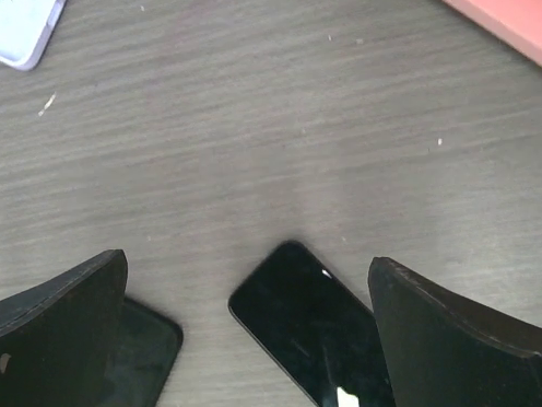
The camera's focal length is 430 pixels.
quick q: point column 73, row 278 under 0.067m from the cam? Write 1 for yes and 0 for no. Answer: 0
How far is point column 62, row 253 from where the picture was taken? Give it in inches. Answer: About 13.2in.
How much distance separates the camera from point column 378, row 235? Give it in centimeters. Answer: About 29.4cm from the camera.
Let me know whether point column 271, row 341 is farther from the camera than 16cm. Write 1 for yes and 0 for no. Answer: 1
